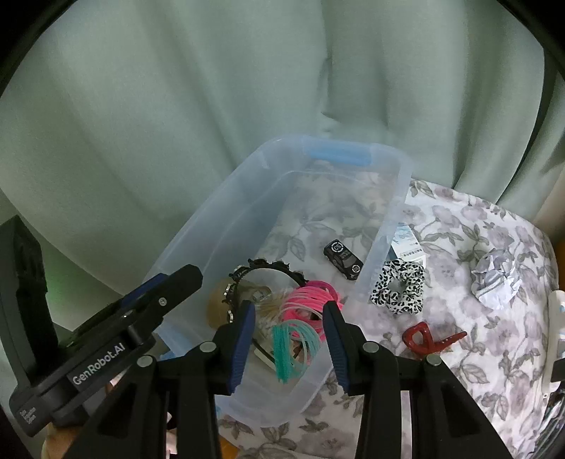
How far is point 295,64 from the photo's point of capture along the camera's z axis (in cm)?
26.1

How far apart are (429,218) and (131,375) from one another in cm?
43.6

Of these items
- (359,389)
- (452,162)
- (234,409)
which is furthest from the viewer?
(452,162)

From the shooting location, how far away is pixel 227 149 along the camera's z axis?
1.206 feet

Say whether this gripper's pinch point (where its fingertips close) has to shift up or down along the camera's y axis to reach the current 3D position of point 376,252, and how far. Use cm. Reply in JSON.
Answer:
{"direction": "up", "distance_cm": 3.3}

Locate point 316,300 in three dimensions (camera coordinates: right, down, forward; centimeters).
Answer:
(3.4, 5.8, 23.3)

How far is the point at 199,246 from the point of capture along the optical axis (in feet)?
0.826

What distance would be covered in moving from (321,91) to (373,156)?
0.684ft

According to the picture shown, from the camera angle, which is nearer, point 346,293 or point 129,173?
point 129,173

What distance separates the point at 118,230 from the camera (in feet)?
0.728

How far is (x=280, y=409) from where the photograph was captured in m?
0.110

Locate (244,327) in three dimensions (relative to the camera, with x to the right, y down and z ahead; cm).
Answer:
(-1.9, 3.7, 9.4)

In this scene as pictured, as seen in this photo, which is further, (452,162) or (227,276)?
(452,162)

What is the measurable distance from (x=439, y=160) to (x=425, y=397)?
0.421m

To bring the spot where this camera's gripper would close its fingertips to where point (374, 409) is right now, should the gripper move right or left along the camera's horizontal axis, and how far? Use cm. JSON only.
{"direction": "right", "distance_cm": 2.5}

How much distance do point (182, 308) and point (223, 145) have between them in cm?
28.1

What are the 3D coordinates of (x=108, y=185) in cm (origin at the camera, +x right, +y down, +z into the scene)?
(-22.6, -8.0, 19.8)

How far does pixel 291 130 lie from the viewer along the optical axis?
372 mm

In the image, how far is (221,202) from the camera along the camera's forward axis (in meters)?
0.264

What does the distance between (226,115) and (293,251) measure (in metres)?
0.281

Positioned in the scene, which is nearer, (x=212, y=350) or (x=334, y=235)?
(x=212, y=350)

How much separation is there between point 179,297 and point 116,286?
0.181m

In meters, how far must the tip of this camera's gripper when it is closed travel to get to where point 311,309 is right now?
0.106

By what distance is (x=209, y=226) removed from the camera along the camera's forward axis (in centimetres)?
25.7

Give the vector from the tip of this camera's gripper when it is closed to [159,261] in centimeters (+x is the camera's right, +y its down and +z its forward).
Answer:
(-14.6, -2.2, 8.8)

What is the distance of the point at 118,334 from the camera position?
7.2 centimetres

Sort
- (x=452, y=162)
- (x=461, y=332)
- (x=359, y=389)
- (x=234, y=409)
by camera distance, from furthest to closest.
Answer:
(x=452, y=162) → (x=461, y=332) → (x=234, y=409) → (x=359, y=389)
